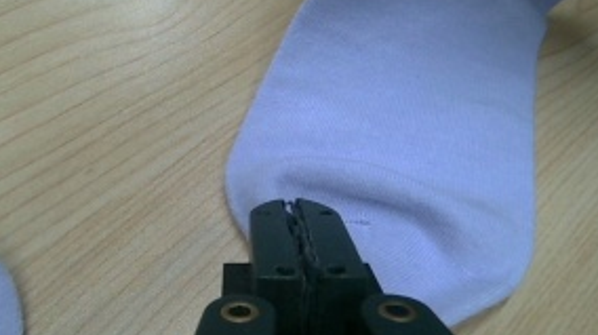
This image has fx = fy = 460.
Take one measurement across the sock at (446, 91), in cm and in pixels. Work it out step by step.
Physical size ≈ 7.6 cm
Edge pixels: (296, 18), (531, 132)
Apparent size = sqrt((531 - 296)^2 + (132 - 18)^2) = 261 px
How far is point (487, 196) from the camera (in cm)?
10.9
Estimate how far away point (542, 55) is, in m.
0.155
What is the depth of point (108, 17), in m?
0.155
